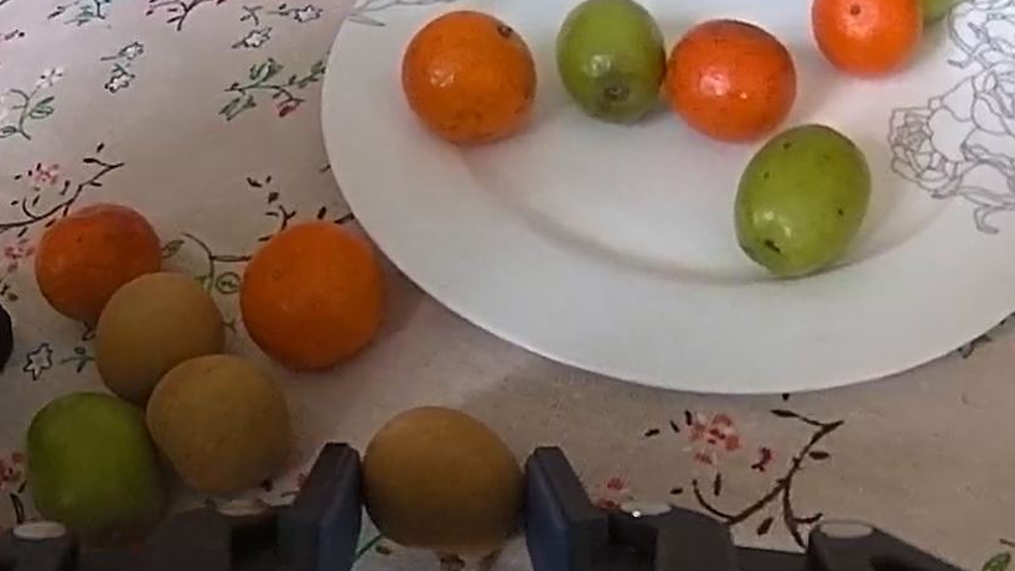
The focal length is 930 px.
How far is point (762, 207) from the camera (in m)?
0.18
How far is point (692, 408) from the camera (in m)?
0.18
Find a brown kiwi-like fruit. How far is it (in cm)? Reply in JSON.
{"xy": [439, 482], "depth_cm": 13.7}
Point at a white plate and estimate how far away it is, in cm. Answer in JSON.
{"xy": [584, 242], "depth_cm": 20.3}
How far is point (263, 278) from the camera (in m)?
0.19
